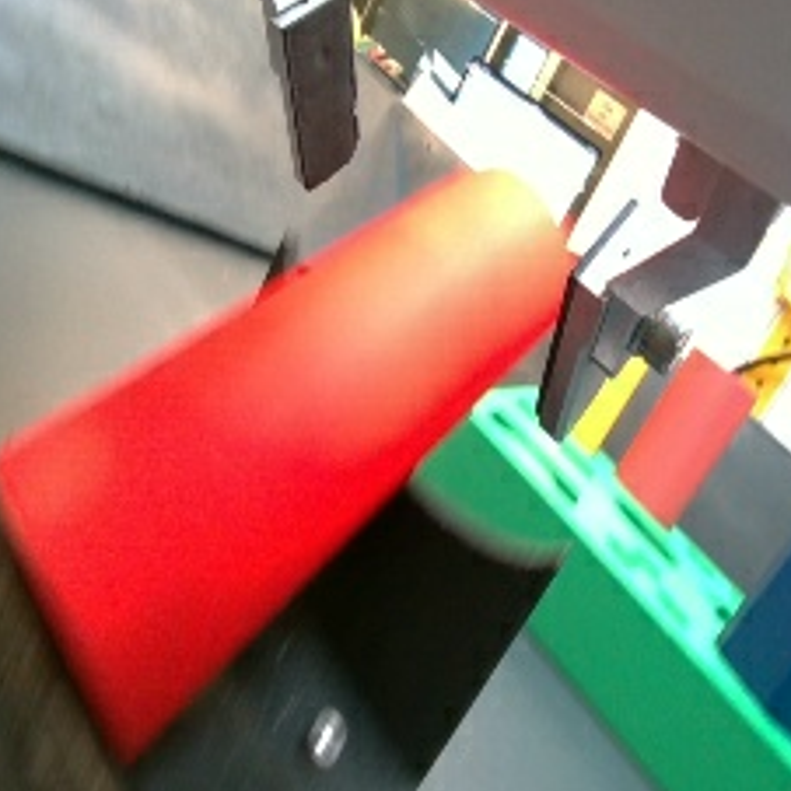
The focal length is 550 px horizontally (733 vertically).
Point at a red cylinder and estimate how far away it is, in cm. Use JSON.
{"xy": [162, 519], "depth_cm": 9.3}
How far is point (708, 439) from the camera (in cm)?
40.2
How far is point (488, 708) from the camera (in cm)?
21.6
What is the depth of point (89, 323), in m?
0.223
